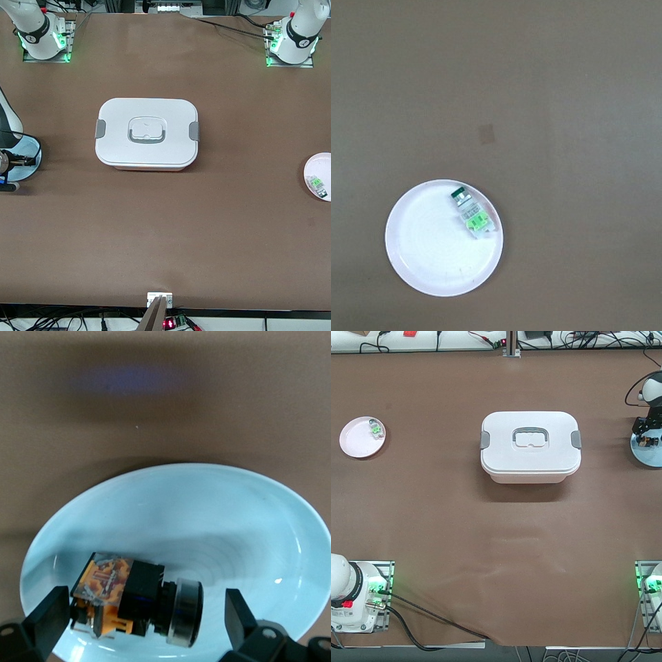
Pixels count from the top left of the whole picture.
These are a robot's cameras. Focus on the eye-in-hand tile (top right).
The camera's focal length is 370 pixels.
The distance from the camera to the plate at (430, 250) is 0.599 m.
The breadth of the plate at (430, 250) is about 0.186 m.
